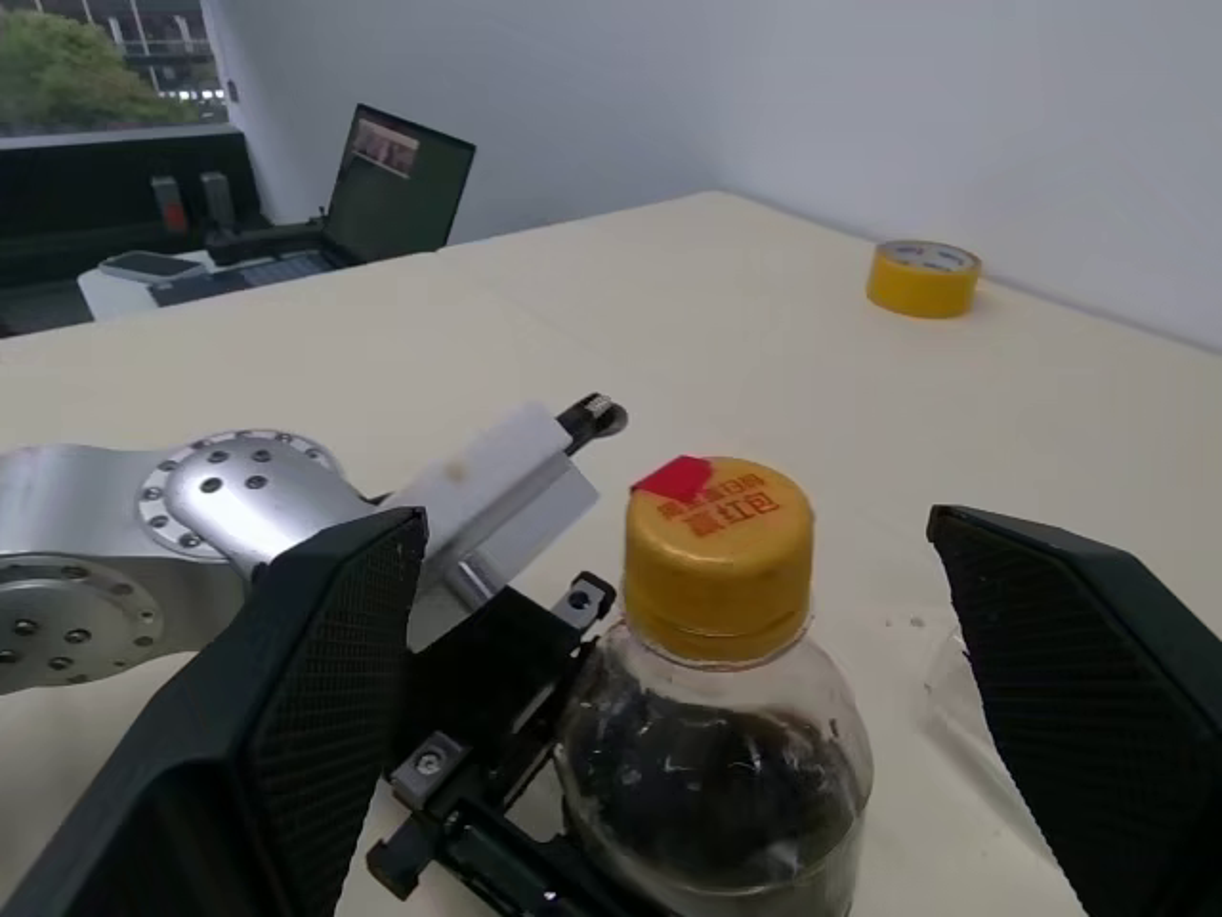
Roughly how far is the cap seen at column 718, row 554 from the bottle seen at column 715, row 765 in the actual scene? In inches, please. ~1.7 inches
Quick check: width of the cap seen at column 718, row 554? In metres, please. Around 0.026 metres, I'd say.
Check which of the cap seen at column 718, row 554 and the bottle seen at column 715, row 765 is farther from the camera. The bottle, it's more distant.
